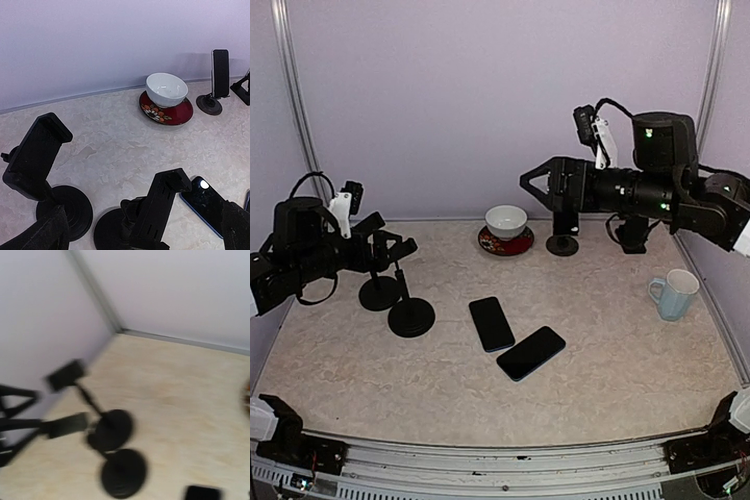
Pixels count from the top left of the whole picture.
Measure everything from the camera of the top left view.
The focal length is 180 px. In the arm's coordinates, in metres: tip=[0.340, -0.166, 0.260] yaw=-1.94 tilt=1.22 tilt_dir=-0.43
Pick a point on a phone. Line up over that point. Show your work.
Phone: at (207, 202)
Going straight down, the gripper lands at: (138, 227)
Error right in the image ≈ 0.174 m
Error up in the image ≈ 0.092 m
Image right, in the arm's axes = (cos(yaw), sin(yaw)) = (cos(-1.94), sin(-1.94)) = (-0.361, -0.933)
Image up, in the arm's axes = (-sin(yaw), cos(yaw)) = (0.933, -0.361)
Move = error right × image right + error up × image up = 0.174 × (-0.361, -0.933) + 0.092 × (0.933, -0.361) = (0.023, -0.196) m
Goal = tip + move = (0.340, -0.166) + (0.023, -0.196) = (0.363, -0.362) m
Distance to move = √(0.023² + (-0.196)²) = 0.197 m
Lined up to begin with (within 0.02 m)? 0.197 ≥ 0.02, so no
